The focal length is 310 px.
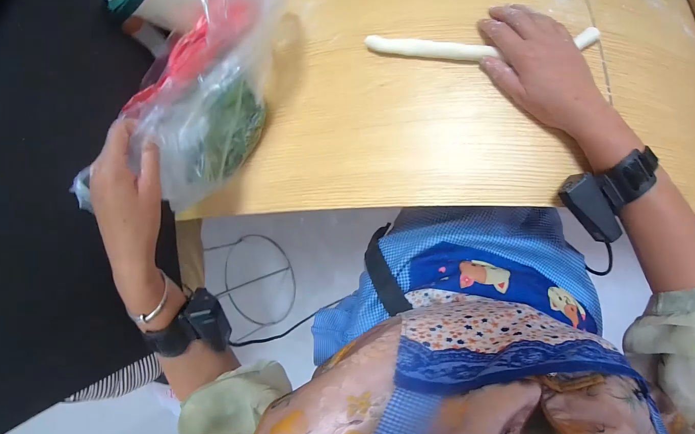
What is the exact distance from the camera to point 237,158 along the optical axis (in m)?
0.359

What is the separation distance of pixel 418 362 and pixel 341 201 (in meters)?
0.184

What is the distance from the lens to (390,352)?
19.8 cm

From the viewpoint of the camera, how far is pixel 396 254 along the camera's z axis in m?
0.399

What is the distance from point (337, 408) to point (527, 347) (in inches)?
5.38

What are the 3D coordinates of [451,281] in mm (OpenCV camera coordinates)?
(120, 74, 343)

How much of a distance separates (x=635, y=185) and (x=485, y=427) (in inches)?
8.90

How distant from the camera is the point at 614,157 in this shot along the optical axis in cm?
18.7

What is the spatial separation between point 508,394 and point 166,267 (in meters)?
0.412

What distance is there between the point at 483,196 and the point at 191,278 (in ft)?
2.305

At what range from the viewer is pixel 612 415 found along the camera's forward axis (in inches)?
3.93

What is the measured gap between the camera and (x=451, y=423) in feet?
0.434

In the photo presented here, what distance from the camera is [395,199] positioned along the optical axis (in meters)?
0.308

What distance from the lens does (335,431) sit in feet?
0.506

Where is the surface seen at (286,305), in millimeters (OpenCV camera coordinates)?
(-233, 317, 1113)

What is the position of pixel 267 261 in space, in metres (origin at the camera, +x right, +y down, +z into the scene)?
(-0.309, 0.161, 1.162)

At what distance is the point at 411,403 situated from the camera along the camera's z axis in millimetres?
163
